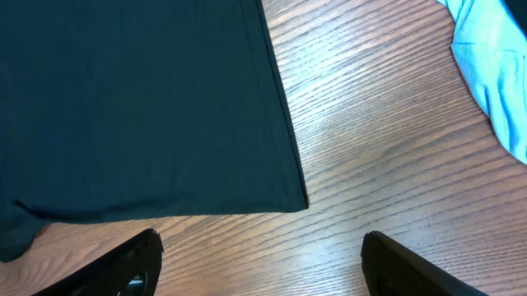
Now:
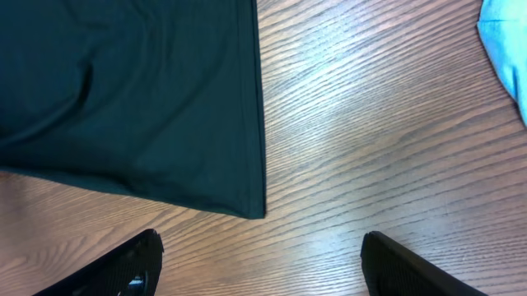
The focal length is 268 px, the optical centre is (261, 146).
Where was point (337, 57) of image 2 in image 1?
[322, 75]
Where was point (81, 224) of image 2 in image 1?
[66, 240]
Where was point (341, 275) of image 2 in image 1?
[330, 287]
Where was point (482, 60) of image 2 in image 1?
[457, 79]
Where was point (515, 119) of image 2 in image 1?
[489, 134]
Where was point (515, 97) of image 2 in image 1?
[488, 114]
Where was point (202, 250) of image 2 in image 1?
[191, 265]
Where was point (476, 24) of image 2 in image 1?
[450, 45]
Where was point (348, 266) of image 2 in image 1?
[337, 279]
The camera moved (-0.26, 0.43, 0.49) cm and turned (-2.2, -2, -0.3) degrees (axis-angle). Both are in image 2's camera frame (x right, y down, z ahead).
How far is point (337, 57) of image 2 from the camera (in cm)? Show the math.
Match in image 1: (322, 75)
Lens distortion: small
With the camera's turn undone = (322, 75) rotated by (2.2, 2, 0.3) degrees = (333, 64)
Disparity in y = 64 - 57 = 7 px, too small to triangulate
Depth ≈ 25.3 cm
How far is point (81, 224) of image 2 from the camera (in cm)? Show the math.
Match in image 1: (66, 240)
Lens distortion: small
With the camera's turn undone = (66, 240) rotated by (2.2, 2, 0.3) degrees = (82, 226)
Disparity in y = 226 - 224 = 2 px, too small to triangulate
Depth ≈ 43.2 cm
